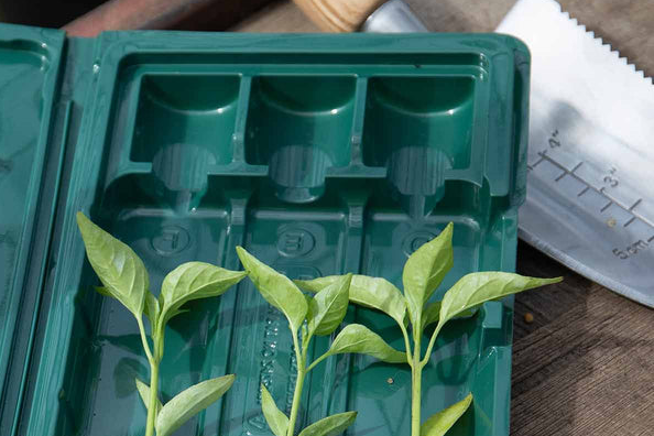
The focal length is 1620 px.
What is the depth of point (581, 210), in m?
0.633
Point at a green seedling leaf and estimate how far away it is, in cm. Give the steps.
Pixel: (486, 291)
Edges: (442, 303), (560, 278)
Size in pixels = √((560 − 442)² + (303 − 278)²) = 121 px
Physical size ≈ 4.1 cm
Distance = focal length × physical size ÷ size in pixels = 1620 × 4.1 ÷ 121 = 54.9 cm
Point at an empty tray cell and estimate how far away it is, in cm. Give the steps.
Pixel: (185, 131)
Edges: (171, 204), (196, 75)
Size in pixels = √((196 − 171)² + (204 − 75)²) = 131 px
Physical size ≈ 5.1 cm
Distance = focal length × physical size ÷ size in pixels = 1620 × 5.1 ÷ 131 = 63.1 cm
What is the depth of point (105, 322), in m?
0.596
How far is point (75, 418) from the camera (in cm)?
57.1
